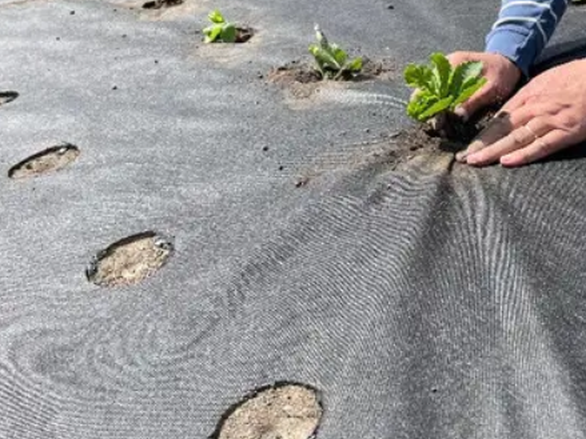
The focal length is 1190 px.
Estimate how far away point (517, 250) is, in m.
1.249
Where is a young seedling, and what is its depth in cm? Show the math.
Position in the image: (442, 92)
Opposite edges: (429, 131), (462, 63)
Apparent span = √((462 − 429)² + (131 − 63)²) = 76 px
True span ≈ 9.0 cm
Distance from the camera = focal length × true span / apparent span = 1190 × 9.0 / 76 = 140.9 cm
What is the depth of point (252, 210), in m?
1.374
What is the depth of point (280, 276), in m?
1.253
